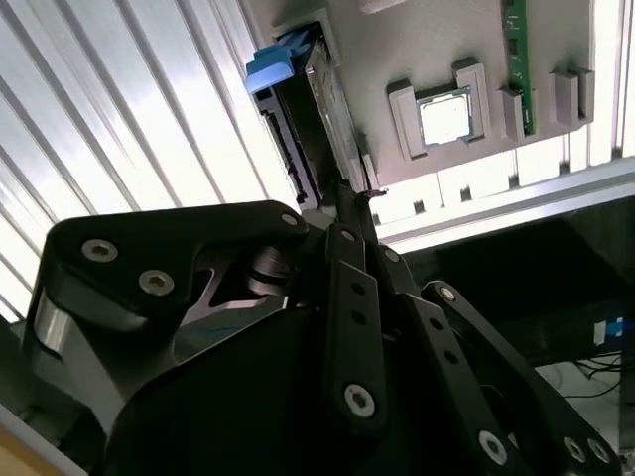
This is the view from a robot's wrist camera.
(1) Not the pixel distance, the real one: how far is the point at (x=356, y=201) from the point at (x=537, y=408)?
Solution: It comes to 8.9 centimetres.
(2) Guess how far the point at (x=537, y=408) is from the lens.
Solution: It's about 8.6 centimetres away.
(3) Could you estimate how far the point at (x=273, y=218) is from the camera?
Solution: I'd estimate 10.9 centimetres.
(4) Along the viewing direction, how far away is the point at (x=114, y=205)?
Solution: 34.6 centimetres or so.
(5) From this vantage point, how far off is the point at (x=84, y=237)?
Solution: Somewhere near 7.4 centimetres.
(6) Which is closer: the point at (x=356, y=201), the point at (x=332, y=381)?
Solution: the point at (x=332, y=381)
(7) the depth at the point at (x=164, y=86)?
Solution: About 29.0 centimetres from the camera.
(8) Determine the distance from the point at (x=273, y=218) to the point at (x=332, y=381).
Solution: approx 5.5 centimetres
